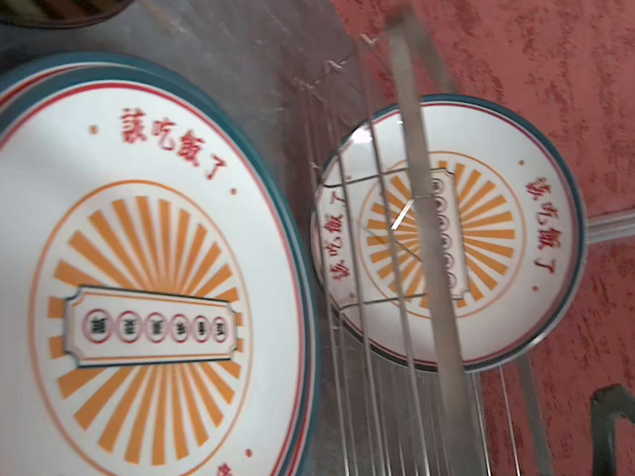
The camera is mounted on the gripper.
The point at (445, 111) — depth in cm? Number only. 33.1
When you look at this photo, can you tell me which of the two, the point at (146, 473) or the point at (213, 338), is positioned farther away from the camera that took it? point at (213, 338)
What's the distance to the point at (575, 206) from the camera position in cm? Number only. 30.4
